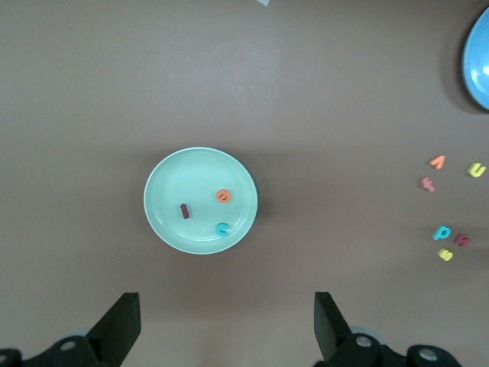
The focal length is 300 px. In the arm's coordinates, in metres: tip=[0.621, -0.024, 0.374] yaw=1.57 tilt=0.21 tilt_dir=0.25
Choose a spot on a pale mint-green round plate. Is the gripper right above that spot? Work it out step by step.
Pale mint-green round plate: at (189, 177)
Where the gripper would land: (228, 162)
Offset right in the image ≈ -0.072 m
Offset up in the image ≈ -0.028 m
Image right, in the arm's axes = (cos(yaw), sin(yaw)) = (cos(1.57), sin(1.57)) = (0.001, 1.000)
Image up, in the arm's axes = (-sin(yaw), cos(yaw)) = (-1.000, 0.001)
Move = offset right · image right + offset up · image up = -0.072 · (0.001, 1.000) + (-0.028) · (-1.000, 0.001) = (0.028, -0.072) m
Target = tip + move = (0.621, -0.024) + (0.028, -0.072) = (0.649, -0.096) m
Distance to move = √(0.028² + (-0.072)²) = 0.077 m
Lined up (within 0.02 m)? 0.077 ≥ 0.02, so no
